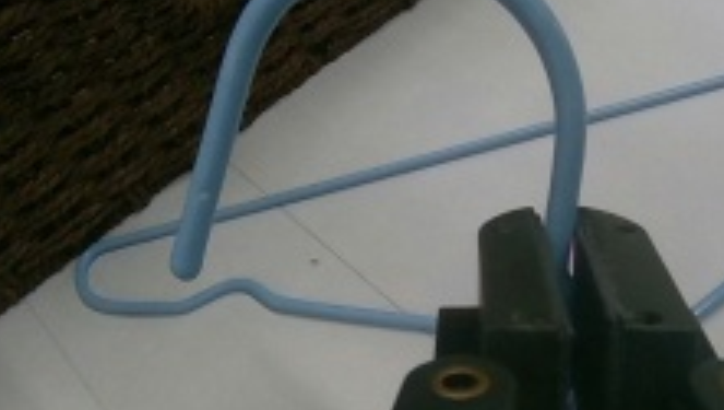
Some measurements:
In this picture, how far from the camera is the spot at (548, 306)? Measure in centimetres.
7.8
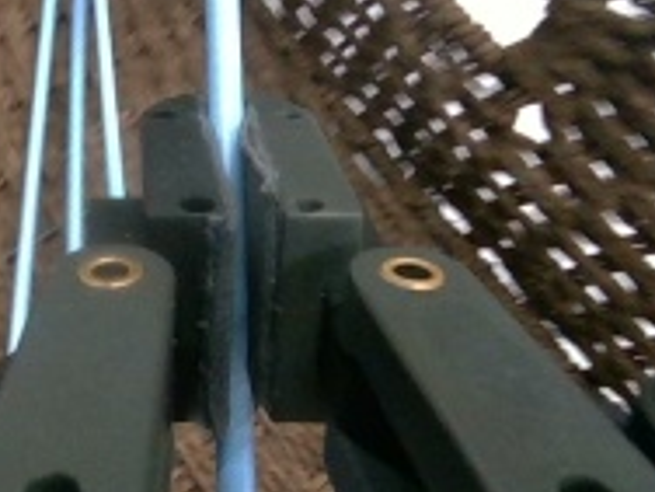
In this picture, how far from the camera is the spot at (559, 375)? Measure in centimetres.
7.0
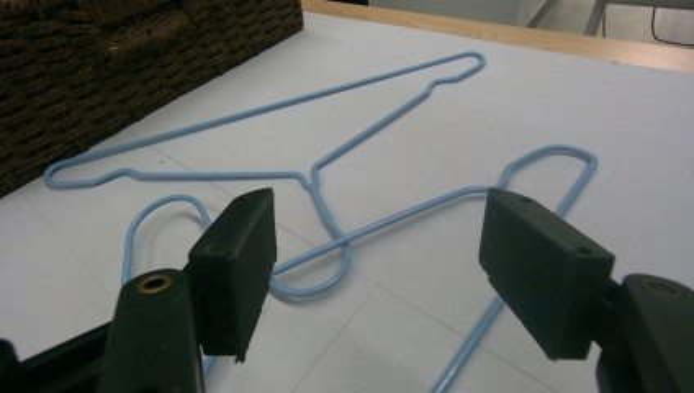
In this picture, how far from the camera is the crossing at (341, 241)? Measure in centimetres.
20.4
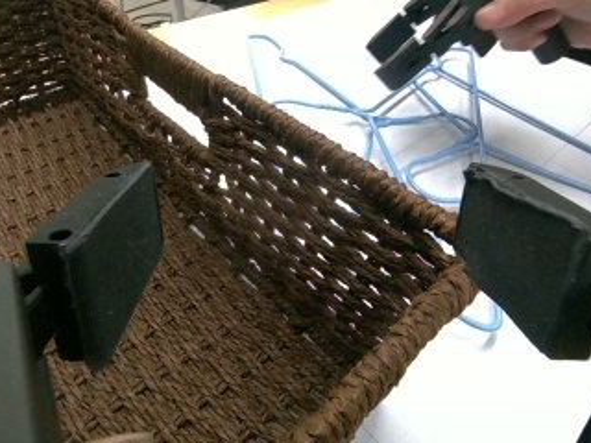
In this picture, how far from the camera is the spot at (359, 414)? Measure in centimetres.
8.8
